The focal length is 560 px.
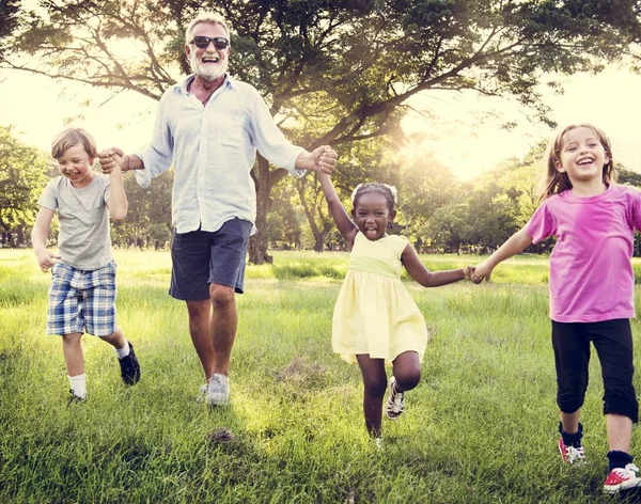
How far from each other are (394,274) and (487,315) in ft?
17.4

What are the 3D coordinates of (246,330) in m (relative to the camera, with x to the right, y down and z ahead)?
(-0.87, 0.92, 6.54)

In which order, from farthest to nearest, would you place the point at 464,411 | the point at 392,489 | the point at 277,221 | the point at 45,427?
1. the point at 277,221
2. the point at 464,411
3. the point at 45,427
4. the point at 392,489

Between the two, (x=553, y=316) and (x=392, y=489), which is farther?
(x=553, y=316)

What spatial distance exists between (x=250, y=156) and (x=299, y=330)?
280cm

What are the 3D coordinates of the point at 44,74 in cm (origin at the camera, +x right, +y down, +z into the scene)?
(-854, -550, 1722)

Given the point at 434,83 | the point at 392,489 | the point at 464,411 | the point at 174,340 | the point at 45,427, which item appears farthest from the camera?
the point at 434,83

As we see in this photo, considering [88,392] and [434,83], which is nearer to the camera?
[88,392]

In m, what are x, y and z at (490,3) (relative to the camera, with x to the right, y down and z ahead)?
(4.42, -6.45, 14.45)

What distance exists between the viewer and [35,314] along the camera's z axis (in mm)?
7043

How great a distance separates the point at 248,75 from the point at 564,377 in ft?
41.7

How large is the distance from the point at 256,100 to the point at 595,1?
42.0ft

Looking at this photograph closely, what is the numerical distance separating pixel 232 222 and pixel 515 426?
241 cm

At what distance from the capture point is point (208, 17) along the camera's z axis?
4172mm

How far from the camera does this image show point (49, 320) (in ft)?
12.9

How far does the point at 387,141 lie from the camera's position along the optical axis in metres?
21.9

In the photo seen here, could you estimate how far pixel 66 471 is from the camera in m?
2.79

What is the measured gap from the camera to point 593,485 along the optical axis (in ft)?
9.78

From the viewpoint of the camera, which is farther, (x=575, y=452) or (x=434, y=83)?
(x=434, y=83)

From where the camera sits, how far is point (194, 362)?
5.07m

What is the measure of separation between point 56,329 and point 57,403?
52cm

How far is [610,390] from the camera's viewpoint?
3018 millimetres

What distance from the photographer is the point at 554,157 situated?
11.5 feet
